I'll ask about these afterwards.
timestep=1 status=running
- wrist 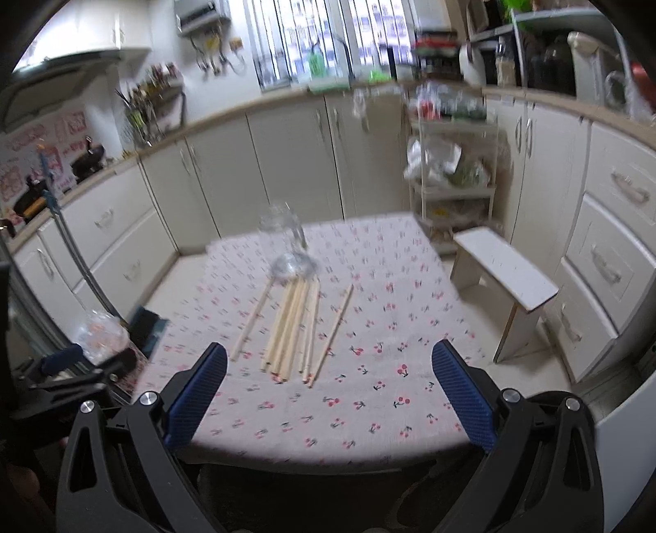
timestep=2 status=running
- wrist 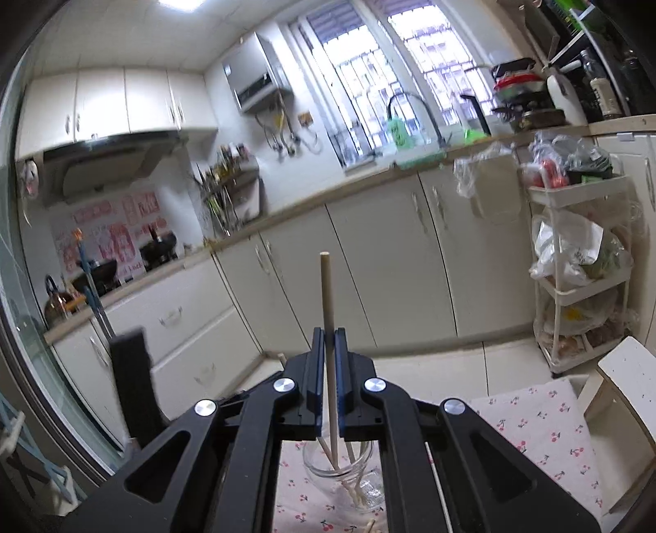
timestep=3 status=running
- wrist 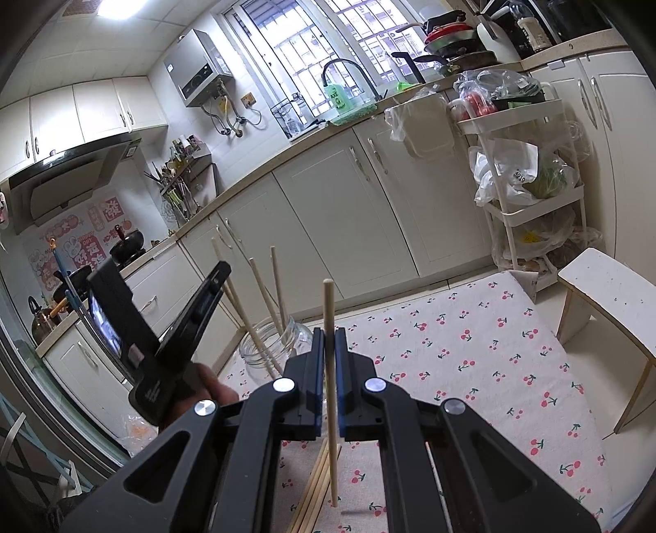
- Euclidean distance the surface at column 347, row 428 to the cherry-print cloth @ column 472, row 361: 22.0 centimetres
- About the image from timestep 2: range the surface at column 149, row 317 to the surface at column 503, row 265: 145.9 centimetres
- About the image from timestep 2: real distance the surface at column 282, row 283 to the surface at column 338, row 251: 34.5 centimetres
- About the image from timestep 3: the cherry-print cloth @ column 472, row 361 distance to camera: 22.3 centimetres
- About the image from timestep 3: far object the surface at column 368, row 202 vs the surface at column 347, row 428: The surface at column 368, row 202
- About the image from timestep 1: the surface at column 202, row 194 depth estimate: 123.0 centimetres
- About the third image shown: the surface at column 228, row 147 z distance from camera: 146.3 centimetres
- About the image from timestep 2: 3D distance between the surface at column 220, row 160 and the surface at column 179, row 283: 103.5 centimetres
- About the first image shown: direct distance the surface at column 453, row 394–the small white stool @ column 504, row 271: 69.7 centimetres
